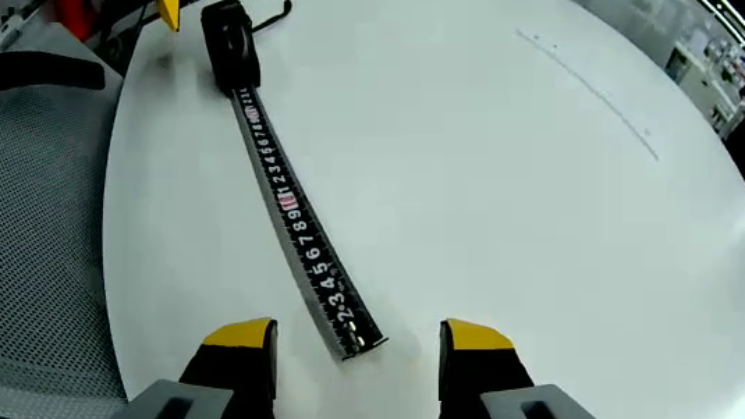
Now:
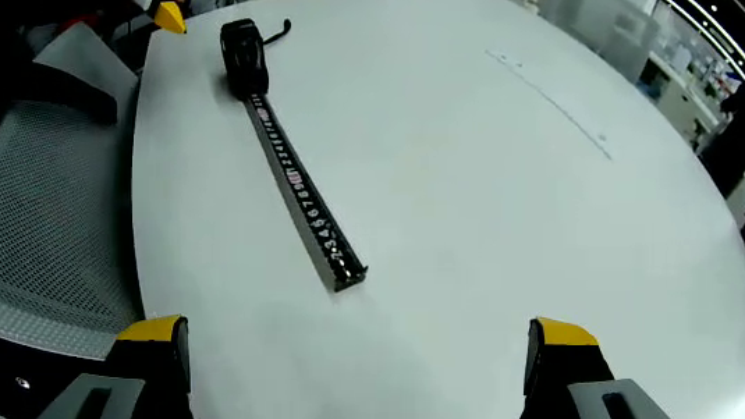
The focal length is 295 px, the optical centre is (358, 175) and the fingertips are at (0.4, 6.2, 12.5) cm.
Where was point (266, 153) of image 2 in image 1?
[252, 162]
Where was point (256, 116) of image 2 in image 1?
[243, 116]
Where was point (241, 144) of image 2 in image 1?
[226, 148]
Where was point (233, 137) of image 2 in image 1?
[217, 139]
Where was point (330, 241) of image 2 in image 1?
[328, 279]
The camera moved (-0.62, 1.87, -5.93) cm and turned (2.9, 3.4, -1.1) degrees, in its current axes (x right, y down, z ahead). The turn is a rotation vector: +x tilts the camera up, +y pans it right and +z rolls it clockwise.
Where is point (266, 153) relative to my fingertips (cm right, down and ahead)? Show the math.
In image 1: (252, 162)
Lens distortion: small
Corrected for the turn = (252, 162) rotated by (-2.9, -3.4, 1.1) degrees = (232, 175)
Shift in x = 232 - 266 = -34 px
Pixels from centre = 232 - 358 = -126 px
Depth = (focal length × move right - pixels from centre × move ahead) / shift = (295 × (-0.62) - (-126) × (-5.93)) / (-34) = (-182.9 - 747.18) / (-34) = -930.08 / (-34) = 27.4 cm
Right of the camera ≈ -8.8 cm
Down from the camera ≈ -2.1 cm
Offset = (right, down, depth) - fingertips = (-8.8, -2.1, 27.4) - (0.4, 6.2, 12.5) = (-9.2, -8.3, 14.9) cm
Would the fingertips close on that exact spot? no
